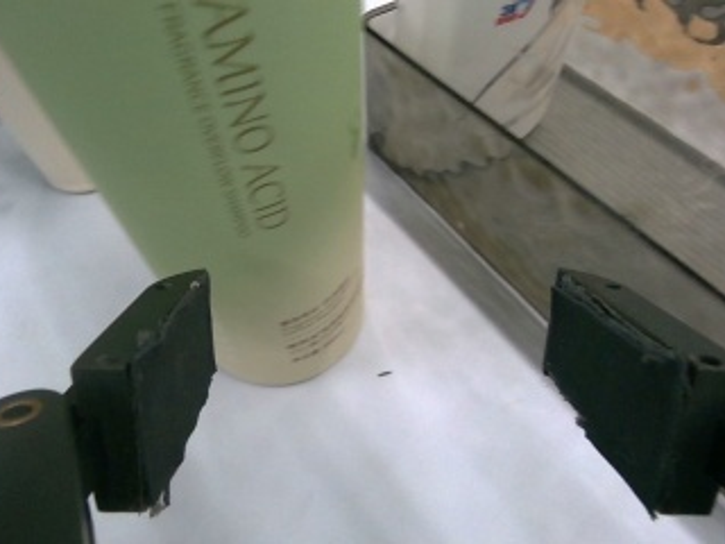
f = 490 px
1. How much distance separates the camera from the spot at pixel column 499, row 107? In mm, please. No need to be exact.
243
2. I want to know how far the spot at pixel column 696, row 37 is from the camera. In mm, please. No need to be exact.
258
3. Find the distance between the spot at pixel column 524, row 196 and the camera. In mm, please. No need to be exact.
193
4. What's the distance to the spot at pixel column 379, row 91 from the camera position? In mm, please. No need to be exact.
245
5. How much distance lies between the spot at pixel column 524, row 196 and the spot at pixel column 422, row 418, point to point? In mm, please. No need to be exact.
98
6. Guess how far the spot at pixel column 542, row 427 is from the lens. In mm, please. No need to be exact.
204
